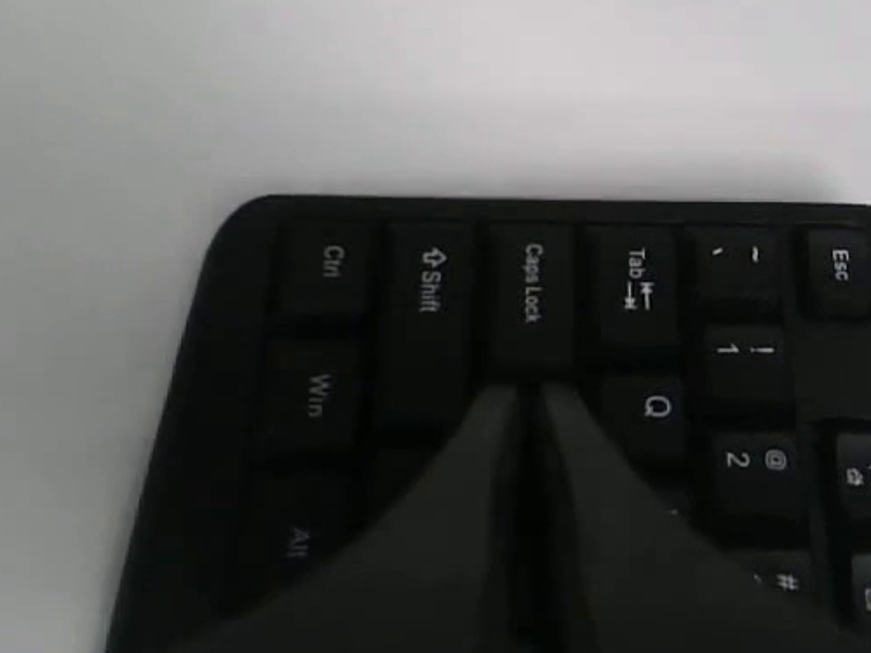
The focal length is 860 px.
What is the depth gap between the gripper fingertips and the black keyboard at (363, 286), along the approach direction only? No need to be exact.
The fingertips would draw even with the black keyboard at (363, 286) after a forward move of 0.04 m.

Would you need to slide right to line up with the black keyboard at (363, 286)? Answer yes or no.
no

